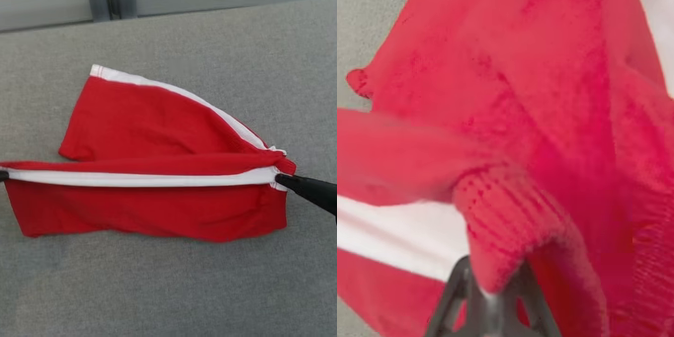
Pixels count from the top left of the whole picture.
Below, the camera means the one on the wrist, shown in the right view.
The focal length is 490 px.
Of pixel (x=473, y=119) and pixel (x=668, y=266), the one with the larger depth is pixel (x=473, y=119).
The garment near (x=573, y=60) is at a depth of 22 cm.
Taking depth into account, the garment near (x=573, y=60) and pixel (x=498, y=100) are 4 cm apart.
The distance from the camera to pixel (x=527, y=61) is 24 cm.
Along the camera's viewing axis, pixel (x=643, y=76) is 19 cm out.
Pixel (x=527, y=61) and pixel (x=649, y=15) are 6 cm apart.
